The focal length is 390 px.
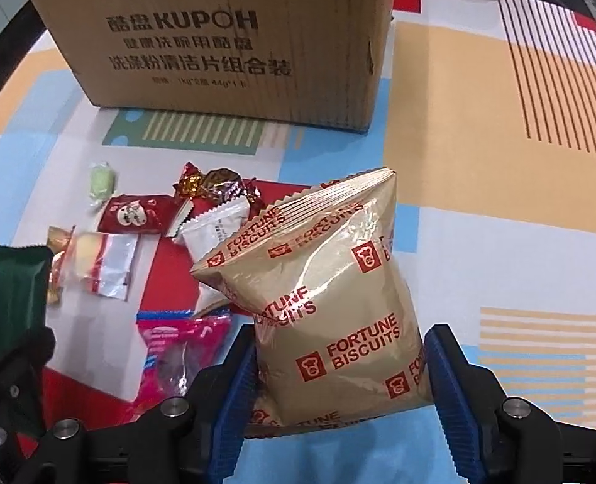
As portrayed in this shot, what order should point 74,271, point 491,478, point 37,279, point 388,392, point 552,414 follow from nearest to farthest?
point 491,478 < point 388,392 < point 37,279 < point 552,414 < point 74,271

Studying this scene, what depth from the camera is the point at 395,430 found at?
0.180 meters

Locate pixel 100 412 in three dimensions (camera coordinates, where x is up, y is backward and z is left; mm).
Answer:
(-103, -198, 123)

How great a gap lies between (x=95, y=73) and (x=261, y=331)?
24.7cm

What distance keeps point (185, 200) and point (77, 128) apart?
0.489 ft

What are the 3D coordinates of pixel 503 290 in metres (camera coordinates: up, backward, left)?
(-0.029, -0.201, -0.118)

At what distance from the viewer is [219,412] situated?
0.076m

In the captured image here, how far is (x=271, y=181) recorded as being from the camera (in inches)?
9.58

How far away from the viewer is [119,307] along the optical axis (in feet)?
0.730

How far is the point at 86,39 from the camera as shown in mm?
204

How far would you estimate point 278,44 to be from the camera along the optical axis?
18.6 cm

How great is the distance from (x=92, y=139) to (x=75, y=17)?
11.3 cm

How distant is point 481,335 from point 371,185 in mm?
137

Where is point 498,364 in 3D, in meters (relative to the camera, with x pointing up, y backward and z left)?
(-0.069, -0.185, -0.108)

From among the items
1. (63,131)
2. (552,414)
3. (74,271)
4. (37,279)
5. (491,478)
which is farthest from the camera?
(63,131)

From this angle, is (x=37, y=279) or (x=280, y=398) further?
(x=37, y=279)

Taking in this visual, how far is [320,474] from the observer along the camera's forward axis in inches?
6.90

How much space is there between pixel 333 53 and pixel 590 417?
0.255m

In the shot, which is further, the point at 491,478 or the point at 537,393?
the point at 537,393

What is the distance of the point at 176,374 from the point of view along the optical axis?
0.176m

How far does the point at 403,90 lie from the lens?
263mm

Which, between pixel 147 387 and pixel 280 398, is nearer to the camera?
pixel 280 398

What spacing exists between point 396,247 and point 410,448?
11.3 cm
